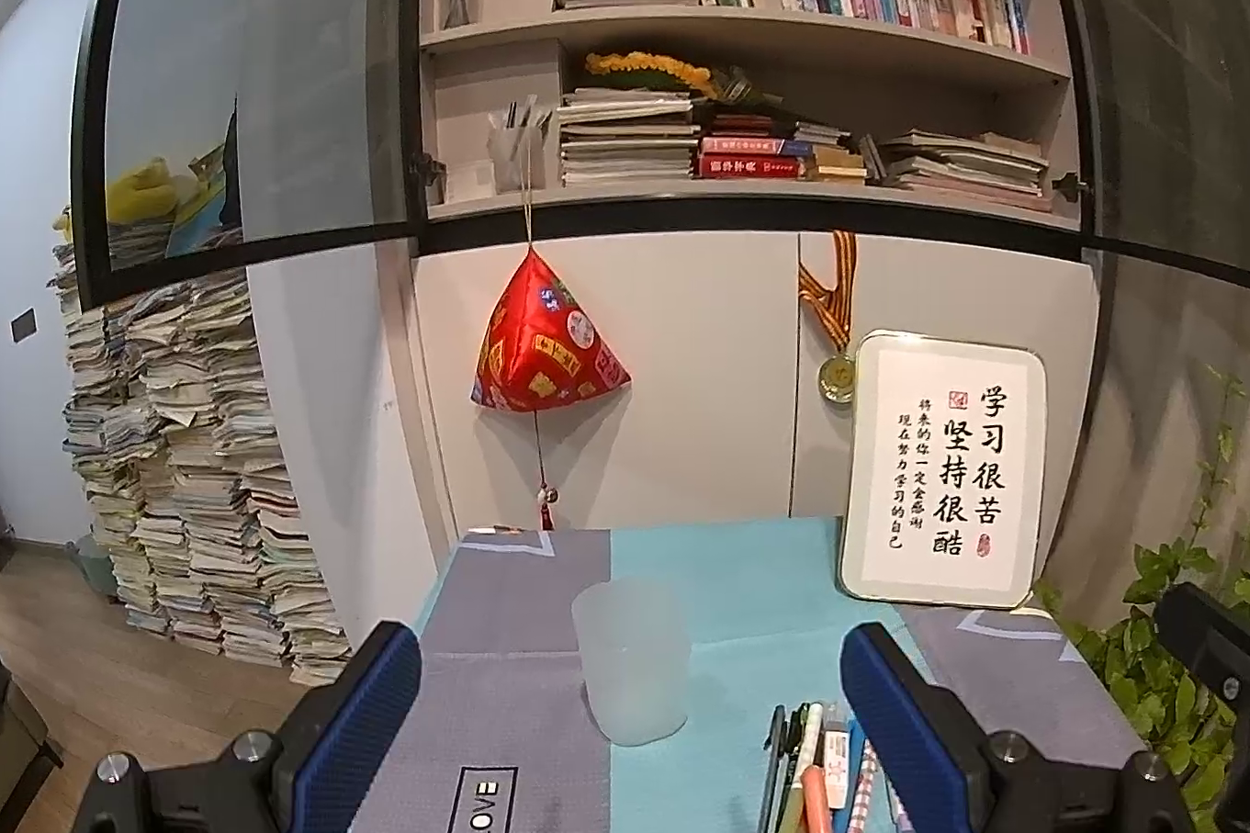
<question>Roughly how far is the frosted plastic cup at (631, 622) from the red pyramid ornament at (544, 356) in the actual scene? No need to be exact.</question>
<answer>35 cm.</answer>
<question>What's the z-distance of the frosted plastic cup from the camera? No need to be exact.</question>
<answer>35 cm.</answer>
<question>Set the gripper width for the frosted plastic cup: how wide is it? No need to be exact.</question>
<answer>7 cm.</answer>
